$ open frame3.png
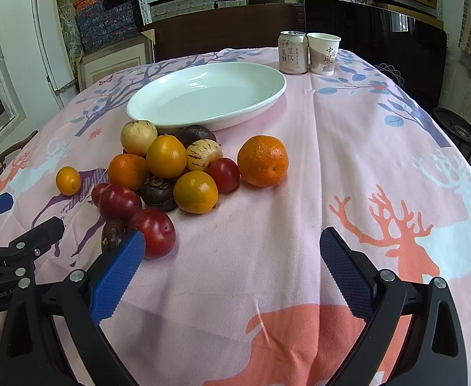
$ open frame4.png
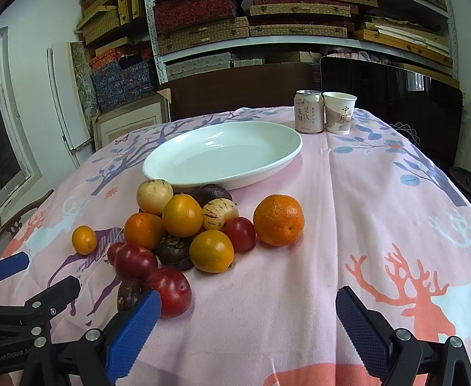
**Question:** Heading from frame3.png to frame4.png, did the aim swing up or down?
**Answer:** up

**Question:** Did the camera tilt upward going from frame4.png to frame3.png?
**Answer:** no

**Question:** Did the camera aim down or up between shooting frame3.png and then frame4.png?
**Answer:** up

